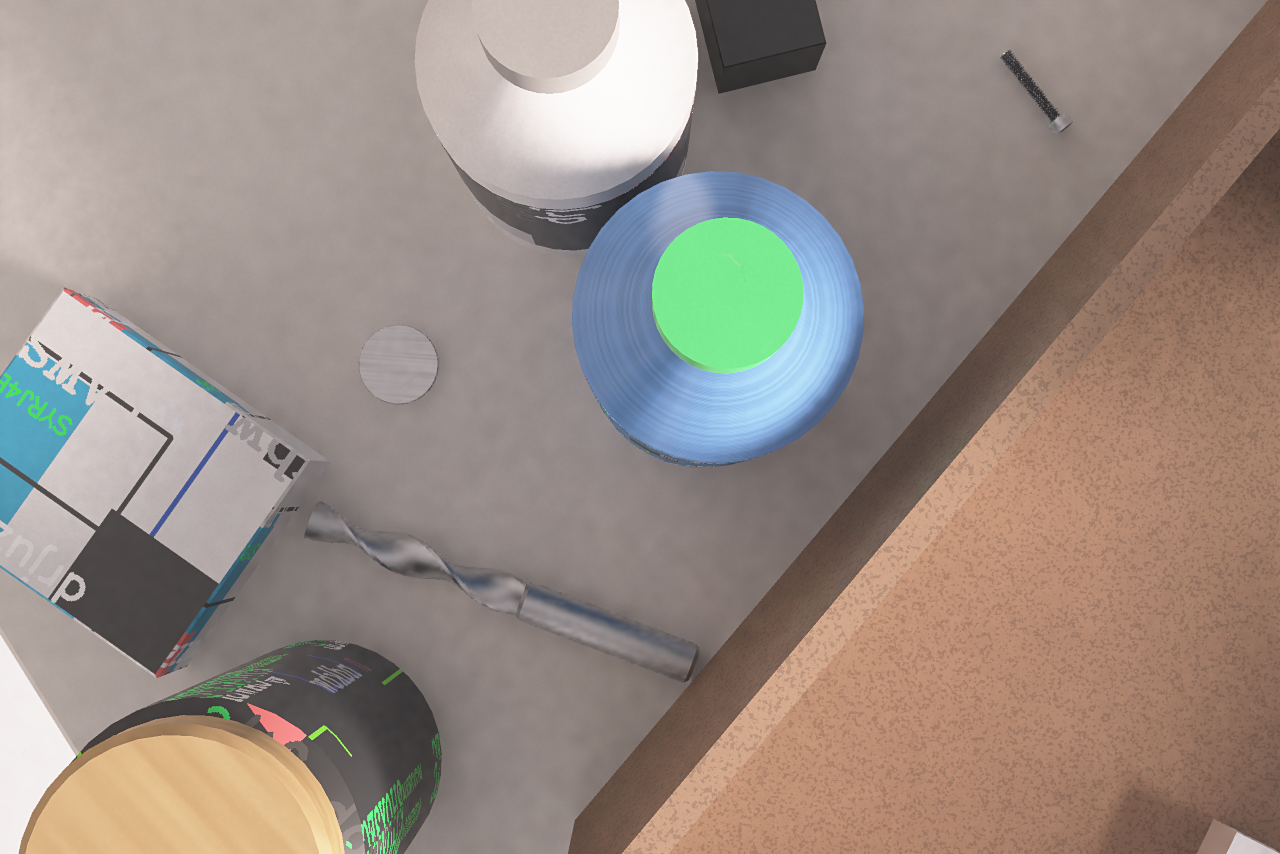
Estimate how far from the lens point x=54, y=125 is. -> 46.4 centimeters.
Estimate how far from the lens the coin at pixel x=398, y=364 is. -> 45.9 centimeters.
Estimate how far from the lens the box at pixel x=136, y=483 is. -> 43.0 centimeters.
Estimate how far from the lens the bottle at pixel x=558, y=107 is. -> 34.8 centimeters.
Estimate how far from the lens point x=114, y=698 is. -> 45.7 centimeters.
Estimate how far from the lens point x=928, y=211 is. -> 46.2 centimeters.
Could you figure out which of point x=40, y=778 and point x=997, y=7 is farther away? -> Point x=40, y=778.
